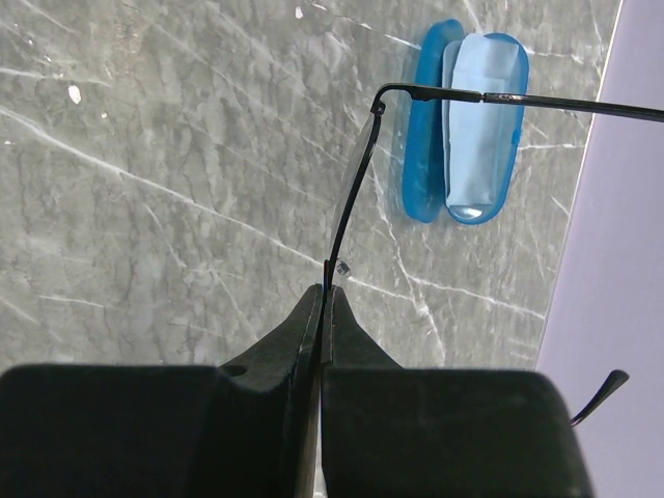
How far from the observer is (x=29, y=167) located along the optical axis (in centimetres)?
19.8

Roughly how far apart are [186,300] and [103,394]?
0.797 feet

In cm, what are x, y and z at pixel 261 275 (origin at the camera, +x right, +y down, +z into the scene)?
(-5.5, 2.0, 29.0)

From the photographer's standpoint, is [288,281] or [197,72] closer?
[197,72]

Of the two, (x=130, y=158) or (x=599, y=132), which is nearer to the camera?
(x=130, y=158)

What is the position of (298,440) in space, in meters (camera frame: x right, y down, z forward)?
(-0.006, 0.029, 0.060)

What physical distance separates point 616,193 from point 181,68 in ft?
1.838

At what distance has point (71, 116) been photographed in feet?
0.667

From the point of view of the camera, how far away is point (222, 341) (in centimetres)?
28.4

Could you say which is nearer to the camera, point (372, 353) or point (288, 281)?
point (372, 353)

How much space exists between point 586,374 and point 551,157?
314 millimetres

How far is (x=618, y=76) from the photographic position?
534 mm

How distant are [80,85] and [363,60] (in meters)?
0.186

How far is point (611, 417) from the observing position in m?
0.546

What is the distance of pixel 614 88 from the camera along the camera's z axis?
1.765 feet

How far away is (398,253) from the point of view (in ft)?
1.215

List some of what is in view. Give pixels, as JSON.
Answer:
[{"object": "sunglasses", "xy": [354, 191]}]

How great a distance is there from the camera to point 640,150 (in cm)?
52.2
